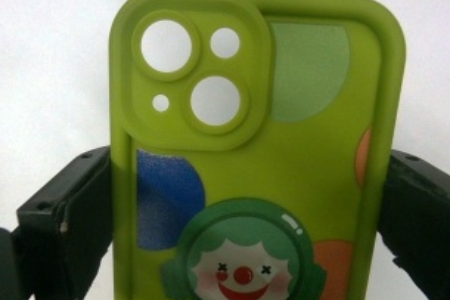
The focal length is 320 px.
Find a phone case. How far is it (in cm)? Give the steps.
Pixel: (255, 79)
Endpoints: (111, 155), (388, 155)
Size in the image = 388 - 111 = 277 px
Actual size ≈ 6.9 cm
Distance = focal length · actual size / size in the image = 320 · 6.9 / 277 = 8.0 cm
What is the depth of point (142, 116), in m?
0.078
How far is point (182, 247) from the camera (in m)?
0.084
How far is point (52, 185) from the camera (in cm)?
7.0
